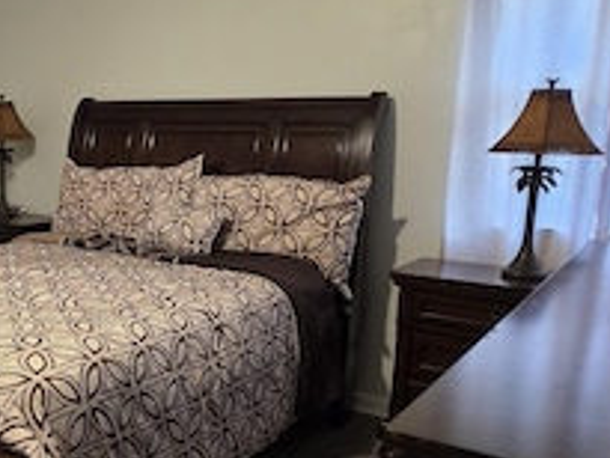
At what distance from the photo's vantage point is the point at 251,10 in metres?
3.63

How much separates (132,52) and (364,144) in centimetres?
133

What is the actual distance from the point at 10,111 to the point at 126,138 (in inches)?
29.4

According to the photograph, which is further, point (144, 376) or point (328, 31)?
point (328, 31)

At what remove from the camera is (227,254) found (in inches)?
125

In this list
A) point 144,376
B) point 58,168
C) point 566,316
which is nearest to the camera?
point 566,316

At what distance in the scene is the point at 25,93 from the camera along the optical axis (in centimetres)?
418

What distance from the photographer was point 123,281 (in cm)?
255

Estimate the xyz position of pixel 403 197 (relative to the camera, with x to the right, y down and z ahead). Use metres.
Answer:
(0.36, -0.13, 3.53)

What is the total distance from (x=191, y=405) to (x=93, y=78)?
2.43 m

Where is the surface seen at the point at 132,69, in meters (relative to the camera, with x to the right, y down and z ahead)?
(-0.89, -0.82, 3.90)

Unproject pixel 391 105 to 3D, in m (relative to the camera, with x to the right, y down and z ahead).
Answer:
(0.31, -0.51, 3.48)

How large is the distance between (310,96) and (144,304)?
5.24 feet

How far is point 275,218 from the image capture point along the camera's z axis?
325 cm

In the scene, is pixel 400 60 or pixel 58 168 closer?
pixel 400 60

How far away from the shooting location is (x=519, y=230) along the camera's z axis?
3.30 metres

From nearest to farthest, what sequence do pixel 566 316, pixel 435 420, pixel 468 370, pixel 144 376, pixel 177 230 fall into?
pixel 435 420
pixel 468 370
pixel 566 316
pixel 144 376
pixel 177 230

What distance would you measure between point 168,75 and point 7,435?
258 centimetres

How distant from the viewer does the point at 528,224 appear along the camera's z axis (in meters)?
3.02

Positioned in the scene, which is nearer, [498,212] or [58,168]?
[498,212]

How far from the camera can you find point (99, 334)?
6.31 feet

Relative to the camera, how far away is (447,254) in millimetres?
3406

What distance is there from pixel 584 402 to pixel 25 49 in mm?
3841
